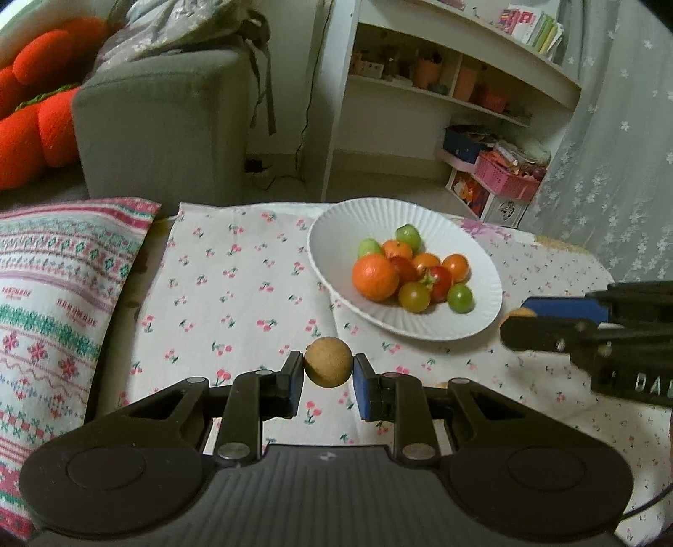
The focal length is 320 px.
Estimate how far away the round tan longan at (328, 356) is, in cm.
14.8
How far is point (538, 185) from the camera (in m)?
1.031
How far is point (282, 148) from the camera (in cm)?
112.1
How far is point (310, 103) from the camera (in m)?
0.918
